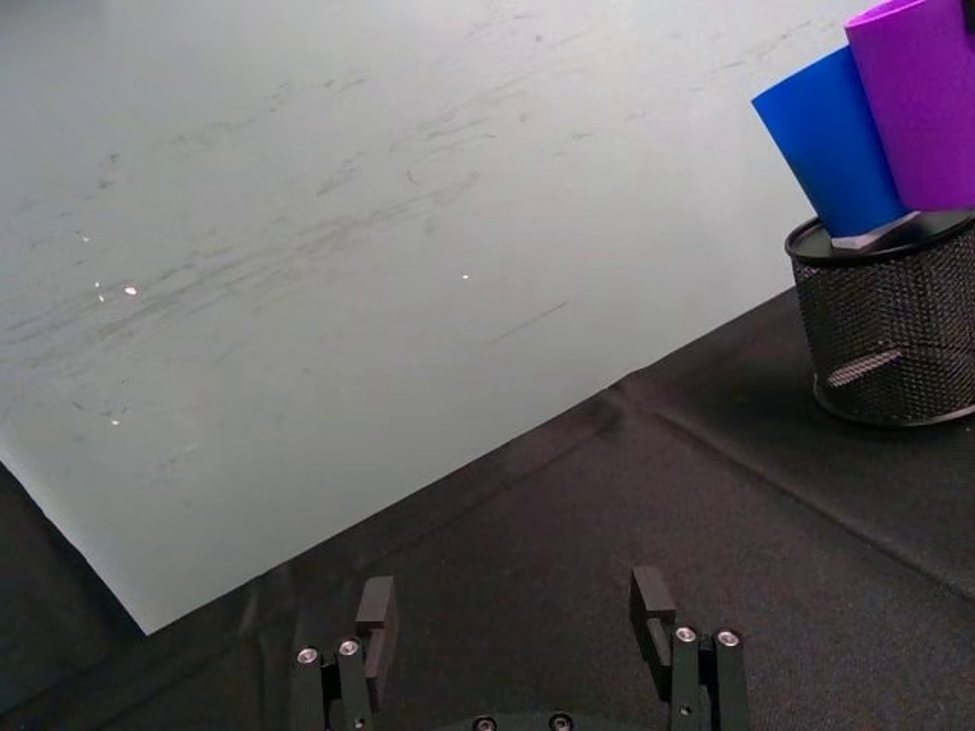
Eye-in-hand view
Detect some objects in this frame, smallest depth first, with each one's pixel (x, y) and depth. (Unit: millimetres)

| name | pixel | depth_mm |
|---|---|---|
| purple paper roll | [914, 60] | 235 |
| blue paper roll | [820, 118] | 261 |
| black mesh pen holder | [888, 323] | 277 |

